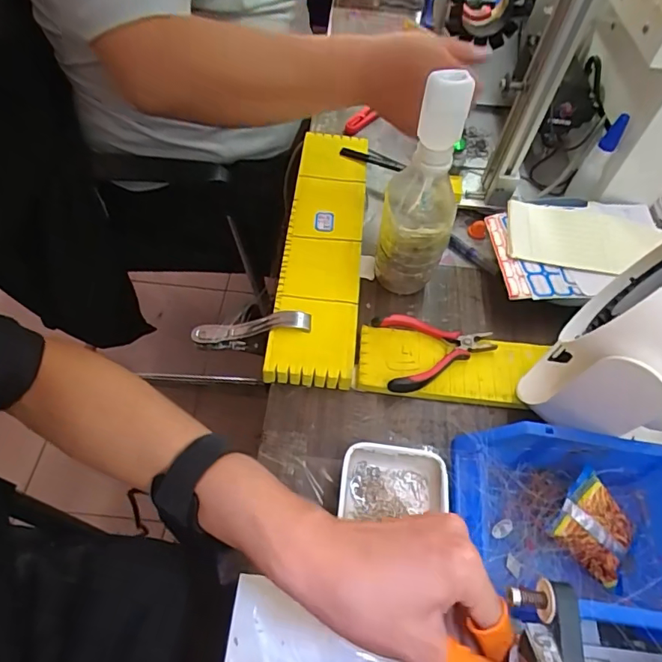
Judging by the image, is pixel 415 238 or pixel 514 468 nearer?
pixel 514 468

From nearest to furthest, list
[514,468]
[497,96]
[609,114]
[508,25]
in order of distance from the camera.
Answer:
[514,468] < [609,114] < [508,25] < [497,96]

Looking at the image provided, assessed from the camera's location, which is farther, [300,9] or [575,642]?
[300,9]

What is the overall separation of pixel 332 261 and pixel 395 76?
0.611ft

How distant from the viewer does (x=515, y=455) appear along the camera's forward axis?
0.378m

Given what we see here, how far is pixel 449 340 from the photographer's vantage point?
46.6 cm

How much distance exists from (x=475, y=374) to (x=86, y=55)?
628 mm

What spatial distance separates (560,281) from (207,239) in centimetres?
53.5

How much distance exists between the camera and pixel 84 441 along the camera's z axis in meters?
0.332

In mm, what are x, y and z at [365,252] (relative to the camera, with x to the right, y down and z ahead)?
(41, -92, 574)

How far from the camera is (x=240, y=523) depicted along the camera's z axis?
274 millimetres

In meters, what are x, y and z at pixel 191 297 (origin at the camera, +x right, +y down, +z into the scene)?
(-0.407, -0.097, 1.419)

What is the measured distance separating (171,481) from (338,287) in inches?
10.07

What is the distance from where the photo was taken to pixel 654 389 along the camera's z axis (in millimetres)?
312

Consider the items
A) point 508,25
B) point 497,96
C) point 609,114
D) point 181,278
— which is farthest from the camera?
point 181,278

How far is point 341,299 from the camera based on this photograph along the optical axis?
1.574ft

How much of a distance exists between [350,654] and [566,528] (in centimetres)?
18.0

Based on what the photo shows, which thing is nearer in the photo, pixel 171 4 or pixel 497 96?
pixel 171 4

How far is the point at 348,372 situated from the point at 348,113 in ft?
1.448

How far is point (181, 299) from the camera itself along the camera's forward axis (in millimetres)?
1431

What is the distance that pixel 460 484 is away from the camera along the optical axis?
378 millimetres

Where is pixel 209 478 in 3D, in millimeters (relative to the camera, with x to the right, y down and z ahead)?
(-73, 89, 292)

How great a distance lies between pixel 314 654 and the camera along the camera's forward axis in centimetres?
33.3
